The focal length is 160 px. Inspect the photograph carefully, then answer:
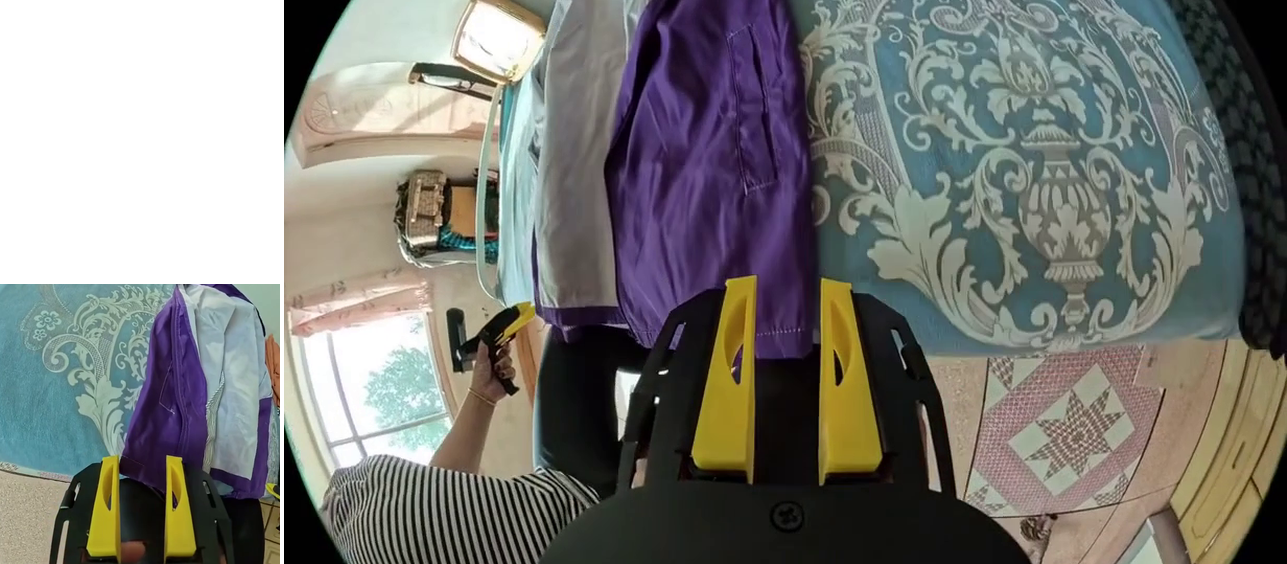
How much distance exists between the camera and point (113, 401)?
0.23 metres

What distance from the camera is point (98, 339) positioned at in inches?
9.06

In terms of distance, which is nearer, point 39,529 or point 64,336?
point 64,336

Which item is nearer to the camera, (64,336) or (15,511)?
(64,336)

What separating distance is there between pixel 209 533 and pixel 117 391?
8.41 inches

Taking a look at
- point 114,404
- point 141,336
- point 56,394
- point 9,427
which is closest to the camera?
point 9,427

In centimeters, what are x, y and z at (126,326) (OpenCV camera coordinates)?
(-2.3, -18.2, 26.4)

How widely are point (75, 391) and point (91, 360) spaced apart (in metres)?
0.06

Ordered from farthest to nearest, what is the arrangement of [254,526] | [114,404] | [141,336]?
[254,526] > [141,336] > [114,404]

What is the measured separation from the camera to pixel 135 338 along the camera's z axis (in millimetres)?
270

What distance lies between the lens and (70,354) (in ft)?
0.67

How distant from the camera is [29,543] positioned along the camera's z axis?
509mm

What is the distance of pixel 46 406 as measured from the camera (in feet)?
0.58

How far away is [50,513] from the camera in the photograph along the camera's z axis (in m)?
0.60

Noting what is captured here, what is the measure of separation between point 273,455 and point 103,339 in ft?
3.19

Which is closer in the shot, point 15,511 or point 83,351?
point 83,351

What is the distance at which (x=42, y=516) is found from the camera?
0.58m

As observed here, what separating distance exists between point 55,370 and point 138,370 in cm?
13.1

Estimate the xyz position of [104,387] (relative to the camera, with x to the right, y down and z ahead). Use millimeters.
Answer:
(-51, -54, 223)

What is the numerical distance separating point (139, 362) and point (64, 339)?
4.92 inches

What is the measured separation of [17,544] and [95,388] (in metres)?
0.89

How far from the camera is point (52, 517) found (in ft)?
1.98

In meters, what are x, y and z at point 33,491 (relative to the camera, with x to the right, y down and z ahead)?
(-0.511, 0.290, 0.584)
